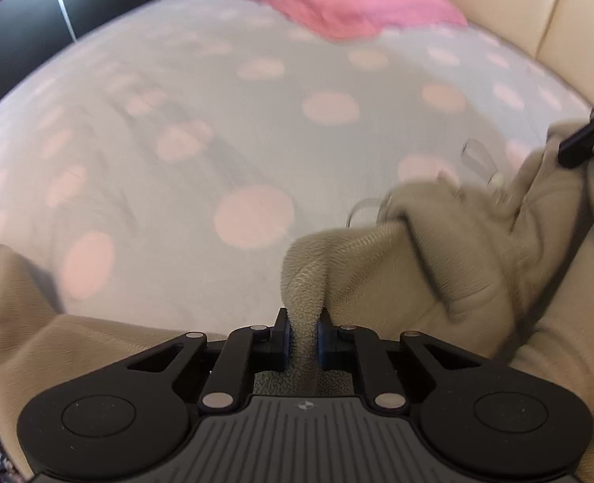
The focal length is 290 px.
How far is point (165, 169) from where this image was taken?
286mm

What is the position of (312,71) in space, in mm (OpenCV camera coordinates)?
(21, -245, 375)

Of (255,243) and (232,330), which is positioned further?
(255,243)

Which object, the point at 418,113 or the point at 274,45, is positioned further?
the point at 274,45

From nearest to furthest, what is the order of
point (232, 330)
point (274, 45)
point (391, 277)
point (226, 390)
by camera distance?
point (226, 390) → point (391, 277) → point (232, 330) → point (274, 45)

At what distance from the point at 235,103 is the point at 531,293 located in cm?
36.4

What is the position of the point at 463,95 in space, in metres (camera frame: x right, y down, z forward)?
(0.252, -0.225, 0.357)

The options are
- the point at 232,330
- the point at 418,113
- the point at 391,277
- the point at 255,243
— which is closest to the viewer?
the point at 391,277

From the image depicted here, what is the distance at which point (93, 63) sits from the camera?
0.503 meters

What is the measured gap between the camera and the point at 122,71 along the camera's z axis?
1.434 ft

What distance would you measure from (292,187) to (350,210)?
57mm

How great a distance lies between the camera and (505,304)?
14.0 centimetres

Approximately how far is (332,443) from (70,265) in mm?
300

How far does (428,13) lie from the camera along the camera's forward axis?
494 millimetres

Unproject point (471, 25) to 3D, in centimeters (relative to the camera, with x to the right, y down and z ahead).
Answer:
(50.3, -63.5, 57.1)

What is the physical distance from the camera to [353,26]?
459mm

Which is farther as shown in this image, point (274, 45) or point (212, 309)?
point (274, 45)

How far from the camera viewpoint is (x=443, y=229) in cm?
15.1

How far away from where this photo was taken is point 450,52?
440mm

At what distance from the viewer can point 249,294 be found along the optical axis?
21.8cm

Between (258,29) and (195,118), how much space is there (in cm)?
31.7

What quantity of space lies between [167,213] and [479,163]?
33.6 centimetres

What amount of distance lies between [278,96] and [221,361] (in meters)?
0.343
